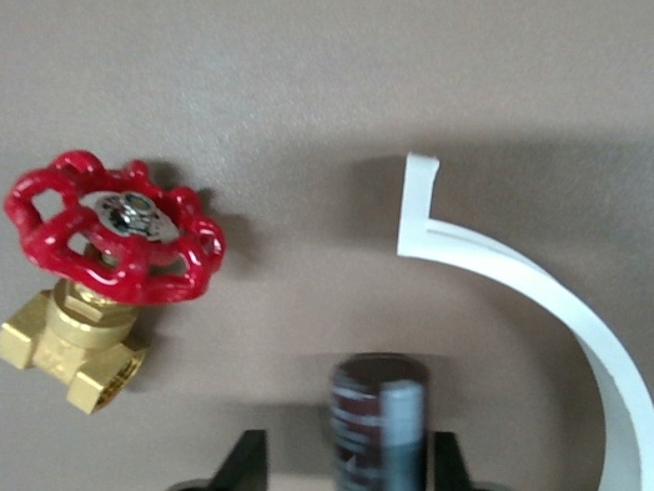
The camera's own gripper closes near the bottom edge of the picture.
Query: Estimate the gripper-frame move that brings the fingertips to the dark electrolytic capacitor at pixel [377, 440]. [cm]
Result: 1.0 cm right, 2.2 cm up, 2.6 cm back
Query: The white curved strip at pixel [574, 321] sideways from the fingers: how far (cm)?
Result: 6.3 cm right
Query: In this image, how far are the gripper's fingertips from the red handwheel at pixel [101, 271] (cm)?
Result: 10.1 cm
